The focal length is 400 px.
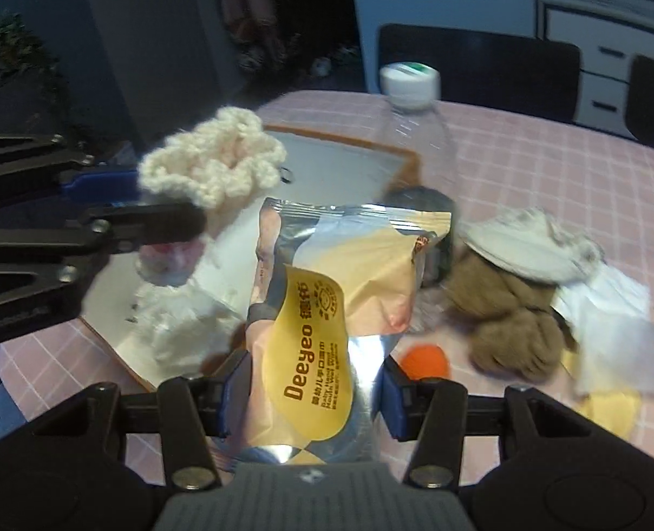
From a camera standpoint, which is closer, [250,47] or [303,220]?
[303,220]

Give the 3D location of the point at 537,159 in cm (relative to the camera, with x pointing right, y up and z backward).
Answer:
(30.8, 15.4, -52.3)

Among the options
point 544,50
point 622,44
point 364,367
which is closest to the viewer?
point 364,367

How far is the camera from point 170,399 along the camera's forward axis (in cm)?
8.1

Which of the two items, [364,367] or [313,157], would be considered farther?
[313,157]

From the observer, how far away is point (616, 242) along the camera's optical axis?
15.39 inches

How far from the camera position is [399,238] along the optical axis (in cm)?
16.0

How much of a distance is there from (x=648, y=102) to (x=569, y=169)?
0.29 meters

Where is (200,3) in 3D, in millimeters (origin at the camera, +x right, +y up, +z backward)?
(-803, 1668, -2098)

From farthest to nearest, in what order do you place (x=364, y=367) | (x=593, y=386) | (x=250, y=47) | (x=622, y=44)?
(x=250, y=47), (x=622, y=44), (x=593, y=386), (x=364, y=367)

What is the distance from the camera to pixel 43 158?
0.16 m

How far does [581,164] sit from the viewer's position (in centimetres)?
50.3

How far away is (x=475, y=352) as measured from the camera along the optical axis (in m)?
0.32

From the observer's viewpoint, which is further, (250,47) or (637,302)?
(250,47)

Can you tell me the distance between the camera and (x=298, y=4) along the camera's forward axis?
2.44 m

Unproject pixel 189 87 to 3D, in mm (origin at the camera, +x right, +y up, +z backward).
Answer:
(-855, 1109, -2250)

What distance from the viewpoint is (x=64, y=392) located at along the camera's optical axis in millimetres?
359

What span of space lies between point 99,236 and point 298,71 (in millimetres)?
2968

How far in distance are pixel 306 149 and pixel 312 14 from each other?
2.77 meters

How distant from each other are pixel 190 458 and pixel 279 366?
7.0 centimetres

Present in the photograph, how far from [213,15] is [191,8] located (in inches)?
7.72

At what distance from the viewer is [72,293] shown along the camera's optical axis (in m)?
0.12

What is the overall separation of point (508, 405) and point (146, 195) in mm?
160
